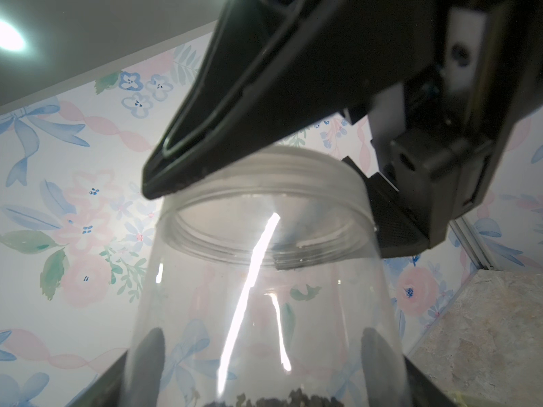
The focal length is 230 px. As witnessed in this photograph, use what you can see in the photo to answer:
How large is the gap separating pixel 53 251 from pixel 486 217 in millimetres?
1039

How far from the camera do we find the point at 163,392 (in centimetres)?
6.4

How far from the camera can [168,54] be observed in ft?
1.853

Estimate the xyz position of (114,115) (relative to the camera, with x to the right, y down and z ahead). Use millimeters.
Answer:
(-353, -184, 507)

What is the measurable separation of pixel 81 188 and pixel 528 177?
0.976m

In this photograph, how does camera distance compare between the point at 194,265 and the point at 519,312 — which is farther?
the point at 519,312

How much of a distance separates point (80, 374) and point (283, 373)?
554mm

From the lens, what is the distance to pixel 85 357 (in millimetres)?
412

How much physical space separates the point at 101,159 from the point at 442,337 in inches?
34.35

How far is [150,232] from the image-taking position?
488mm

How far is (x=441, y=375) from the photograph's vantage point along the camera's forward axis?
1.565ft

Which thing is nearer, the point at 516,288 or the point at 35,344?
the point at 35,344

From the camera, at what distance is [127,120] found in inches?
20.23

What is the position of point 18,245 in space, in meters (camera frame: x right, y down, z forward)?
(-0.475, 0.074, 0.415)

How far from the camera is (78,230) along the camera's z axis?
0.450 m

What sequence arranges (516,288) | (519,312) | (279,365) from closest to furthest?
1. (279,365)
2. (519,312)
3. (516,288)

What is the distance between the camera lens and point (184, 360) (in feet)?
0.208
